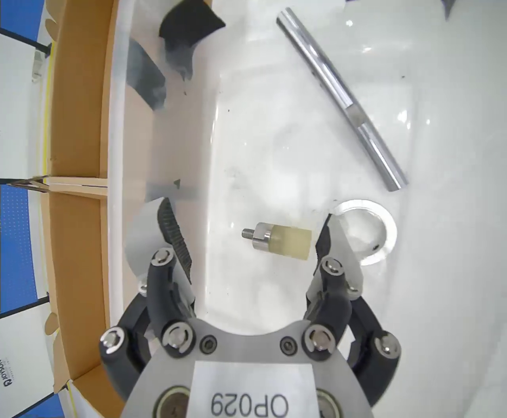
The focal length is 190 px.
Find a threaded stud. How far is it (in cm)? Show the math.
Pixel: (279, 241)
Edge pixels: (273, 253), (279, 225)
Size in the image = √((279 - 273)² + (253 - 225)²) = 29 px
True size ≈ 2.5 cm
Depth = focal length · true size / size in the image = 190 · 2.5 / 29 = 16.4 cm
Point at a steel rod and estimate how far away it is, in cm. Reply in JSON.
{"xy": [340, 98], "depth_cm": 13.9}
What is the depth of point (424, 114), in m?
0.126
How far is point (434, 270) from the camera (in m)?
0.129
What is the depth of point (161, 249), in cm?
9.3
